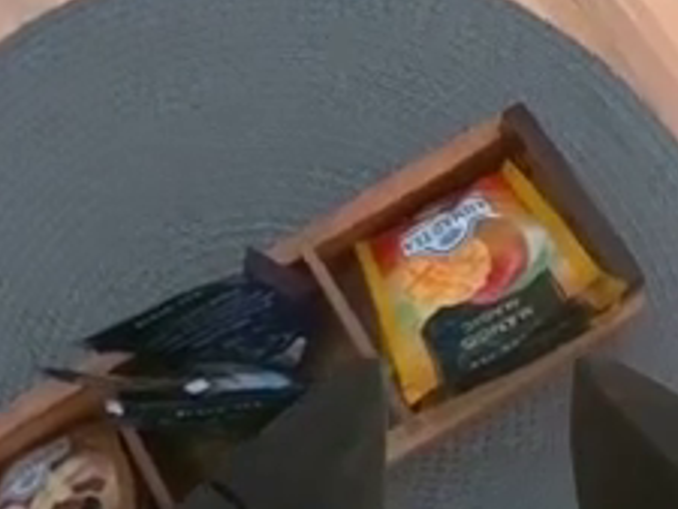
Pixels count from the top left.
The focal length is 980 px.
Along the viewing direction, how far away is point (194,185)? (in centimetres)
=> I'd say 38 cm.
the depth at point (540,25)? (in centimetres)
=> Close to 38 cm.
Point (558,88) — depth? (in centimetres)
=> About 37 cm.
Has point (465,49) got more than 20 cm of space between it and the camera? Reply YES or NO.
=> YES
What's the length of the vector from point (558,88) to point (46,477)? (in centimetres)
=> I'd say 23 cm.
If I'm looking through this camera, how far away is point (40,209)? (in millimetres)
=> 385 mm, roughly.
